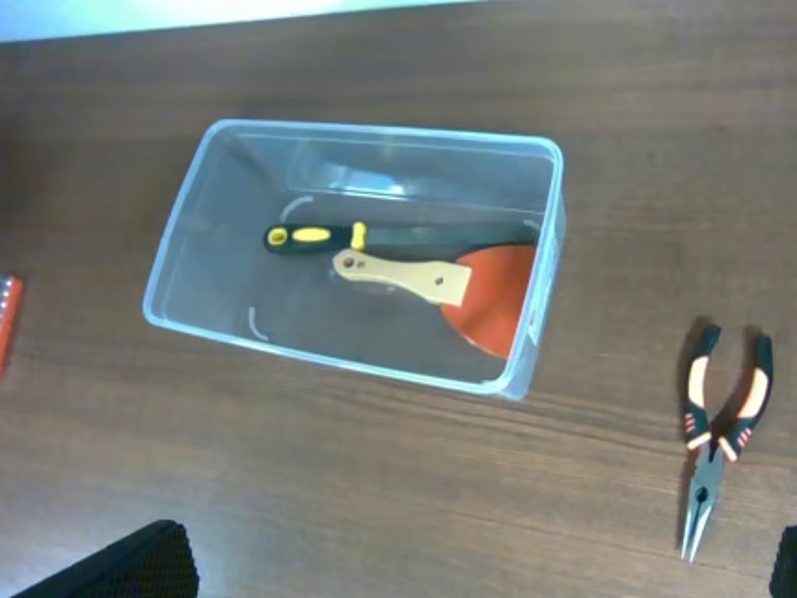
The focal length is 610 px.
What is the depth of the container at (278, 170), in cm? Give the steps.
Real size ≈ 20.8 cm
Opposite edges: (334, 366), (381, 127)
Apparent size = √((381 − 334)² + (366 − 127)²) = 244 px
Distance = focal length × real size ÷ apparent size = 610 × 20.8 ÷ 244 = 52.0 cm
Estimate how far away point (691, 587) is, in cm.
41.2
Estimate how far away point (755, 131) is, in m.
0.49
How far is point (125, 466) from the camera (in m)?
0.57
